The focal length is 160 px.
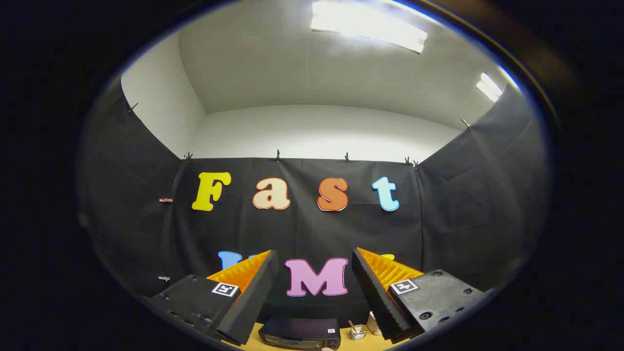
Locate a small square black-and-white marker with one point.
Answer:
(224, 288)

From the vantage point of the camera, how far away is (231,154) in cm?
137.4

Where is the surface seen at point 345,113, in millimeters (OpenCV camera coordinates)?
(349, -899, 1732)

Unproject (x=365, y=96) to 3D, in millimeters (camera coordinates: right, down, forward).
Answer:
(620, -1184, 1669)

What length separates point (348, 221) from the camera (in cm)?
84.1

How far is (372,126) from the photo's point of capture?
1.640 meters

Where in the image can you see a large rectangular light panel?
[368,27]

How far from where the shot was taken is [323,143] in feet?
4.802

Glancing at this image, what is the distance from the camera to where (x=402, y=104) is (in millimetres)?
1699

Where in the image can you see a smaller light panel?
(489, 87)

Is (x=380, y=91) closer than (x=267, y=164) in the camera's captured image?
No

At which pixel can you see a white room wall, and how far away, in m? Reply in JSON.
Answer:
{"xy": [317, 129], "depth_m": 1.561}

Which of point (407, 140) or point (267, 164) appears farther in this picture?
point (407, 140)

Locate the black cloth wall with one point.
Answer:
[468,204]

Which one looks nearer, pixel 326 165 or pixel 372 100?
pixel 326 165

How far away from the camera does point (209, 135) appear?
151.4 cm

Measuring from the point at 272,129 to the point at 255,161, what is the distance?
72.0 centimetres

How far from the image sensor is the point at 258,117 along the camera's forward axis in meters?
1.662

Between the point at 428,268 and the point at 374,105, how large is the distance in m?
2.140

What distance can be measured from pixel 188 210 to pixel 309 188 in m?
0.872

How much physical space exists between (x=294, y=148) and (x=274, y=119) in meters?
0.577

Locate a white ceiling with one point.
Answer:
[273,59]

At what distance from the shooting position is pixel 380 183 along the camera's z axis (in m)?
0.969
